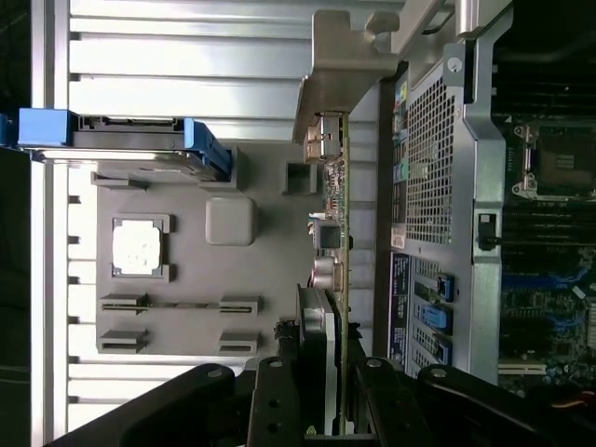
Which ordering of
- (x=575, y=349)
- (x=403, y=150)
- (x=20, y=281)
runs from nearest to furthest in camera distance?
(x=403, y=150), (x=575, y=349), (x=20, y=281)

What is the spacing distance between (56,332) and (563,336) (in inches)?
19.81

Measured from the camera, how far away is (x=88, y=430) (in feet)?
0.246

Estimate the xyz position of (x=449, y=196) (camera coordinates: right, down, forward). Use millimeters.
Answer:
(95, -20, 227)

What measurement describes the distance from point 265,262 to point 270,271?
0.40 inches

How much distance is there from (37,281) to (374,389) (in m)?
0.389

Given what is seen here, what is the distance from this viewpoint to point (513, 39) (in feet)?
1.010

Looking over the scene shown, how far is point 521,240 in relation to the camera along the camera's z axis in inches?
13.70

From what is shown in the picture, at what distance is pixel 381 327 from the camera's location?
0.352 metres

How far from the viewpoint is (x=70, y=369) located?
36.6 centimetres

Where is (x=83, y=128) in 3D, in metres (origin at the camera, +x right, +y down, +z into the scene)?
(-0.121, -0.057, 0.205)

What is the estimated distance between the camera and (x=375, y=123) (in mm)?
361

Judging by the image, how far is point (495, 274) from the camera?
19.8 centimetres

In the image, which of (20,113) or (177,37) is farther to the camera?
(177,37)

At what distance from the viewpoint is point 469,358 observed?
0.652 feet

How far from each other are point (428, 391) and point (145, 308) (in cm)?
29.3

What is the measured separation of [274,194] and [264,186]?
0.49 inches

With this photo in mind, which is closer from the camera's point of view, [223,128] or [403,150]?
[403,150]

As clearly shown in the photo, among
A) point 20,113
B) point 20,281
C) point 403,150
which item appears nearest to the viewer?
point 20,113

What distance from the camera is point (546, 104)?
346 mm

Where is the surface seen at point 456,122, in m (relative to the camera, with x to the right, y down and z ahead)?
(0.096, -0.063, 0.218)

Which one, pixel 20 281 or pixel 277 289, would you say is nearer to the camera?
pixel 277 289

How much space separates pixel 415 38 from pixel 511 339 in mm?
289
